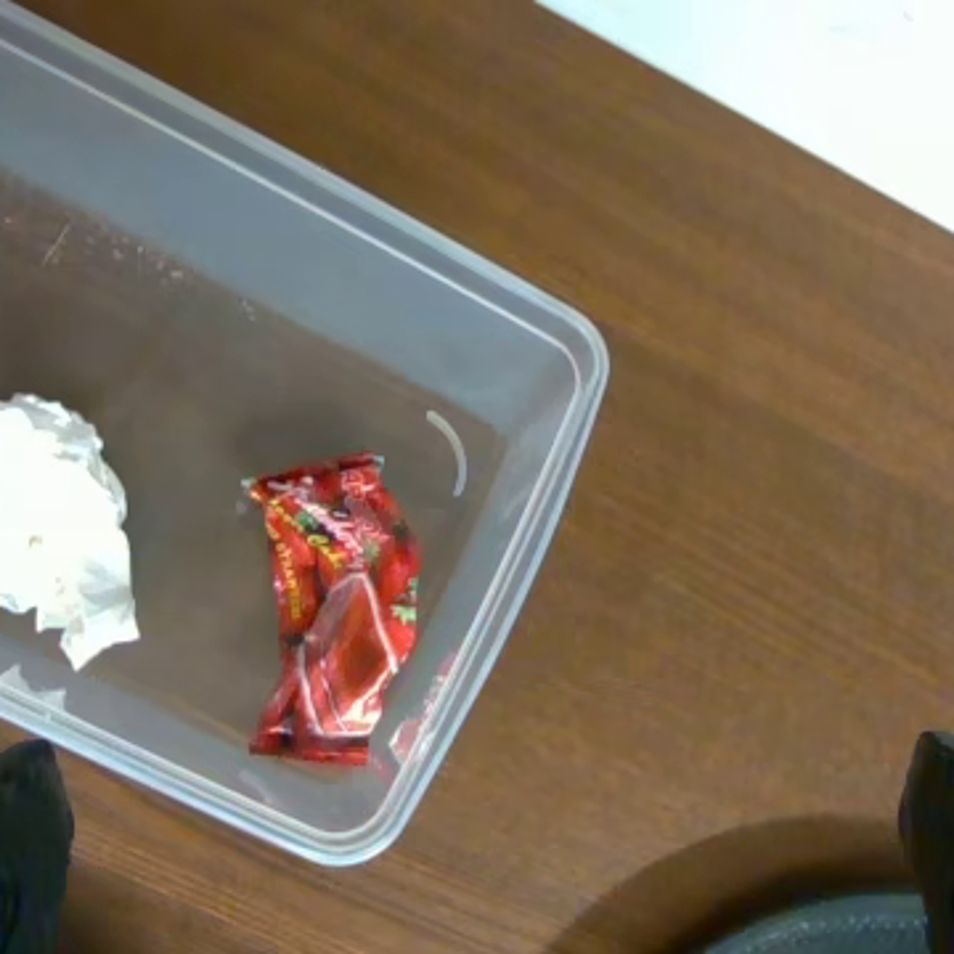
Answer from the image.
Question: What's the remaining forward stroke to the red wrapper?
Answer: roughly 205 mm

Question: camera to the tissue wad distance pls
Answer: roughly 282 mm

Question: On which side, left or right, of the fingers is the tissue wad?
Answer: left

